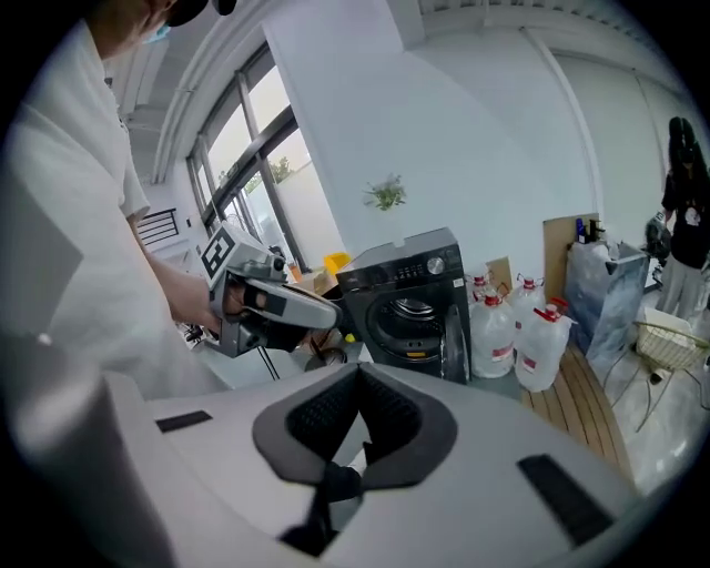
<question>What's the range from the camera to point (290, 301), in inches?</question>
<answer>About 6.2 inches.</answer>
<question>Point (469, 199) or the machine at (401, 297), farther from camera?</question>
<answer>Point (469, 199).</answer>
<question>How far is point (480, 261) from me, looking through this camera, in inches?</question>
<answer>About 45.6 inches.</answer>
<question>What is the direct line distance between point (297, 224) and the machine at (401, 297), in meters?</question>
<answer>About 1.886 meters.</answer>
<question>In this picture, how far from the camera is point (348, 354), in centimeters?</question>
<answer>About 150.8 centimeters.</answer>
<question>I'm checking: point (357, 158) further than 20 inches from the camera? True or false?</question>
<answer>True.</answer>
